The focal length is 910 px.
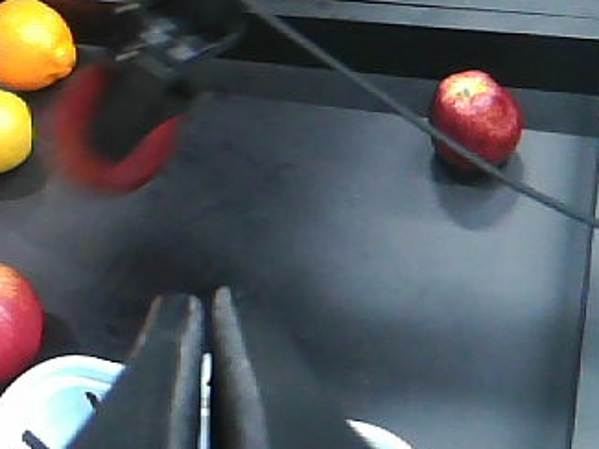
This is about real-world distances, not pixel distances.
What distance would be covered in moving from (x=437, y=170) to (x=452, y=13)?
13.9cm

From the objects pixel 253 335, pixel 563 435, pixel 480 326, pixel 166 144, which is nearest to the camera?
pixel 253 335

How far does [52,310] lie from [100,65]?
14.80 inches

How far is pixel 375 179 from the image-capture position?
79.7cm

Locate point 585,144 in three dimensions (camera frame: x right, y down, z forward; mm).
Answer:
(238, -69, 785)

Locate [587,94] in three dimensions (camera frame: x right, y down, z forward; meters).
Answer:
(0.248, -0.114, 0.808)

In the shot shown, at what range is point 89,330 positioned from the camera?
0.762 m

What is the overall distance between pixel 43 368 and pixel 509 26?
473 mm

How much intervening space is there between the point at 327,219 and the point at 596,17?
0.279m

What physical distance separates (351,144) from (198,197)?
14.7 centimetres

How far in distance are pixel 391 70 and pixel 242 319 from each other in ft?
2.511

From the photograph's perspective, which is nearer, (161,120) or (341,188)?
(161,120)

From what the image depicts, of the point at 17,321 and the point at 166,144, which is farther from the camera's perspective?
the point at 17,321

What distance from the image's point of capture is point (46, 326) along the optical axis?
2.523 feet

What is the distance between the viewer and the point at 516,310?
0.714 m

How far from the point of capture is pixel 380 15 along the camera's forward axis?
0.811m

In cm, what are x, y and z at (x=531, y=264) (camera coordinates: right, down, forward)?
(17.9, 2.9, 73.3)

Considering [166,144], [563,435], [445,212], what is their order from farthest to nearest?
[445,212] → [563,435] → [166,144]

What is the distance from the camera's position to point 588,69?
2.574ft

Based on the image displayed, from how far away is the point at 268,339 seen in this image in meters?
0.104

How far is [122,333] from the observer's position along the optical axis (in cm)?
75.7

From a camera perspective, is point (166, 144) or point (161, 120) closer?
point (161, 120)

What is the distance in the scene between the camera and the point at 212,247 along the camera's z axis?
0.788m
